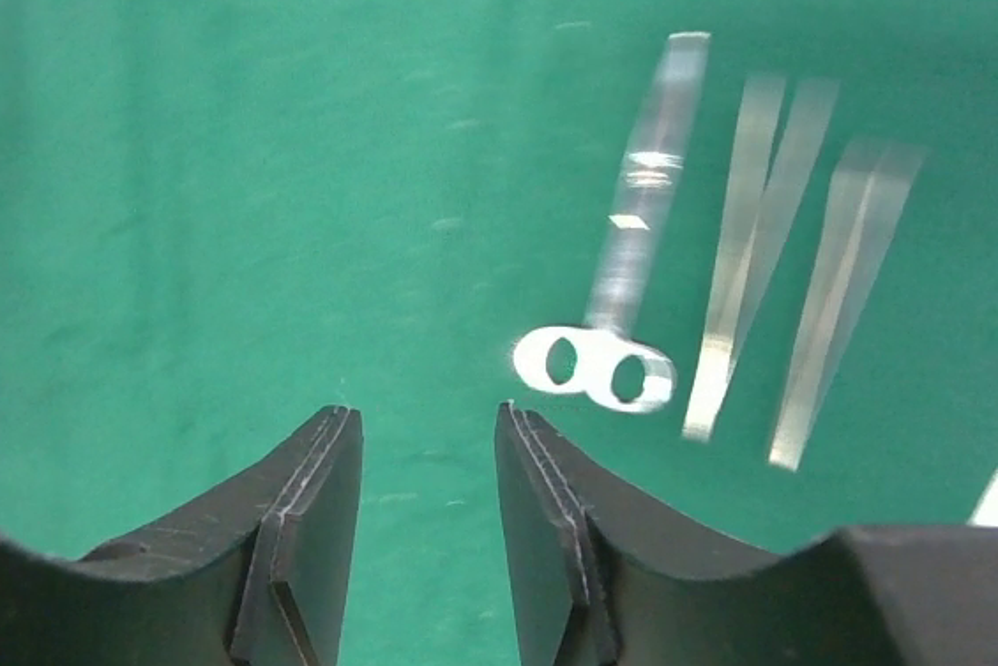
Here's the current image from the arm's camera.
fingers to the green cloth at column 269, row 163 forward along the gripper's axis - 0.147 meters
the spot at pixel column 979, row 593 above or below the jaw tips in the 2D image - Below
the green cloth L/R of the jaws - Left
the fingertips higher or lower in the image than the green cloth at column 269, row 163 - Lower
